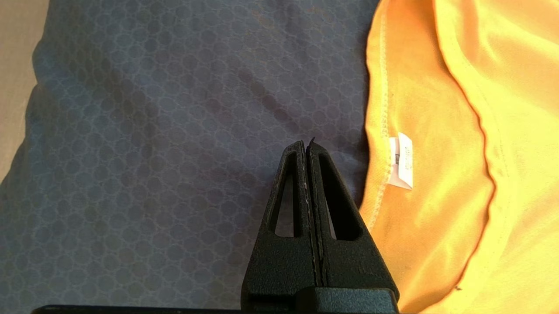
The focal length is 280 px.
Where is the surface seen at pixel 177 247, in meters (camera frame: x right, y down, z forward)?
(-0.045, 0.038, 0.126)

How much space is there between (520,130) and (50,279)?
237mm

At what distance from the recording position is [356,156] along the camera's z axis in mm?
147

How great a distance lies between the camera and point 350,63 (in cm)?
15.2

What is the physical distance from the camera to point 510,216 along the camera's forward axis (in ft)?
0.460

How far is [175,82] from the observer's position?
132 millimetres

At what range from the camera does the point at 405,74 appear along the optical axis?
15.1cm

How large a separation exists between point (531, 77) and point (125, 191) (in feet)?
0.712

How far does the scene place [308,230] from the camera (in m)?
0.084

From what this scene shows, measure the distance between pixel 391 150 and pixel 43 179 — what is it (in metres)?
0.161

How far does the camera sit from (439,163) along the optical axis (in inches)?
5.57

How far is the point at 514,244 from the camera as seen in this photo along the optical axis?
141 mm

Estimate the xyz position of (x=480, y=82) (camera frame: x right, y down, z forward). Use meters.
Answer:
(0.107, -0.042, 0.150)

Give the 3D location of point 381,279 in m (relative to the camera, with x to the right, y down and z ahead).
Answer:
(0.026, 0.030, 0.072)

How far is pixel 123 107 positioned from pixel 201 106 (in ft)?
0.115

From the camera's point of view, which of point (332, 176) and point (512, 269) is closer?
point (332, 176)

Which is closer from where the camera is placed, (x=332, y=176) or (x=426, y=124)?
(x=332, y=176)

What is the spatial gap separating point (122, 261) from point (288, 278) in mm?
88

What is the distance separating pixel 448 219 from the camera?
0.137m

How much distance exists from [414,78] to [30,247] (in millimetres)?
198
